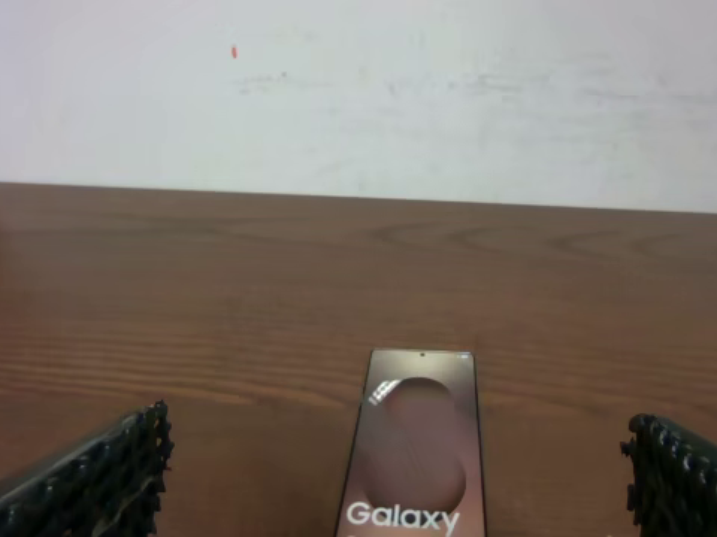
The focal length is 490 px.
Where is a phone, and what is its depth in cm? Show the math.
Position in the image: (414, 469)
Opposite edges: (354, 443), (480, 443)
Size in pixels = 480 - 354 = 126 px
Real size: about 7.6 cm
Distance = focal length * real size / size in pixels = 490 * 7.6 / 126 = 29.6 cm
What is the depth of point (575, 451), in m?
0.297
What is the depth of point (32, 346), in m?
0.351
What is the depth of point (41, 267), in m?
0.440
